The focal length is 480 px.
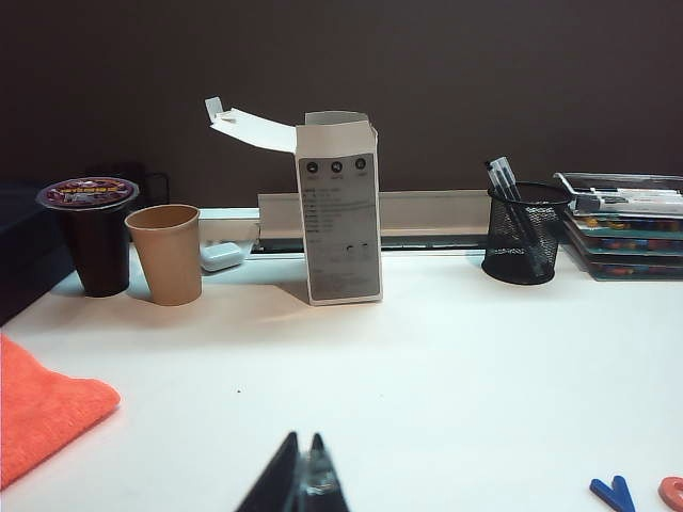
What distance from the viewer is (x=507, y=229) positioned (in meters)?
0.558

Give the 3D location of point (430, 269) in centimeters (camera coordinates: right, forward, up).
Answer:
(10.0, 60.5, -1.5)

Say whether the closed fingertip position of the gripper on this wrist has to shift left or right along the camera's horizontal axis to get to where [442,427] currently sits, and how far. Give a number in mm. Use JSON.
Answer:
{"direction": "right", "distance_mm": 77}

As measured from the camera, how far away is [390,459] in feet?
1.100

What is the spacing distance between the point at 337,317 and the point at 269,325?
0.231 feet

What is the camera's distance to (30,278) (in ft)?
1.757

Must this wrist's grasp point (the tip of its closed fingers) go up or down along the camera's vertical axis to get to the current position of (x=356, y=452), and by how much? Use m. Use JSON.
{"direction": "down", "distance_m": 0.099}

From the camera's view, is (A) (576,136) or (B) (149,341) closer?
(B) (149,341)

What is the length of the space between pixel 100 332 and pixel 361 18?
495 millimetres

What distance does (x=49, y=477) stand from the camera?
32.5cm

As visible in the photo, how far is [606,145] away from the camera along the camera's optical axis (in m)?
0.729

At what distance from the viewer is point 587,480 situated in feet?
1.040

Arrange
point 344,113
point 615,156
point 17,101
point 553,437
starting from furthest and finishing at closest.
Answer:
point 615,156 → point 17,101 → point 344,113 → point 553,437

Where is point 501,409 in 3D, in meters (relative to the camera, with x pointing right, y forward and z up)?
(0.117, 0.379, -0.118)

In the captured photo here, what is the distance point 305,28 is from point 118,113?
28.8 cm

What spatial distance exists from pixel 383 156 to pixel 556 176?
242mm

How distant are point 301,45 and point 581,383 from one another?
0.530m

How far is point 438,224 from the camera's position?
74.0 cm

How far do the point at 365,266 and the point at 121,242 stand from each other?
0.269 meters

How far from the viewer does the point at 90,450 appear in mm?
346

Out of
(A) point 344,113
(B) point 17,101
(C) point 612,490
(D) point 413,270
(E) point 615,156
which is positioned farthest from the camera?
(E) point 615,156

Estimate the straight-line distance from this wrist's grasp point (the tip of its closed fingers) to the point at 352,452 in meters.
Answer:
0.266

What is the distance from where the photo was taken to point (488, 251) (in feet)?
1.948

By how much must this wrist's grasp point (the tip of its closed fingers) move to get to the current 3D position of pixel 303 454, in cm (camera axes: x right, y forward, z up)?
(-2.3, 24.2, -9.9)

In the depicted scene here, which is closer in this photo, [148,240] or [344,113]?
[148,240]

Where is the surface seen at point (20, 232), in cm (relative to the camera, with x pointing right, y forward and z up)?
(-35.1, 51.8, 2.7)
